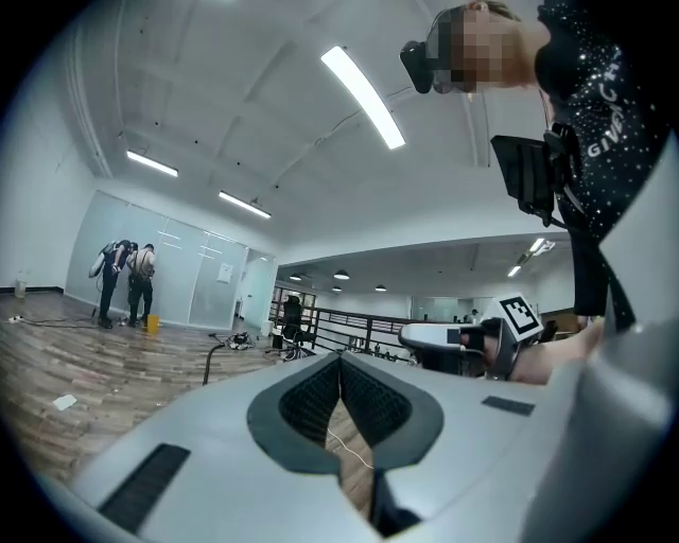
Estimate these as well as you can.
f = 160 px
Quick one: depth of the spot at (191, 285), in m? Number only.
3.17

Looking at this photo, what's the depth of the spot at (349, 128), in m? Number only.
2.19

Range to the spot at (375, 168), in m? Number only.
2.91

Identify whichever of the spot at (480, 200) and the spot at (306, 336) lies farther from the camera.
spot at (306, 336)

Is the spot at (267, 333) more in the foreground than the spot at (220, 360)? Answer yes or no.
no

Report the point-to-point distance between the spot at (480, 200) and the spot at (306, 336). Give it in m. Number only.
3.76

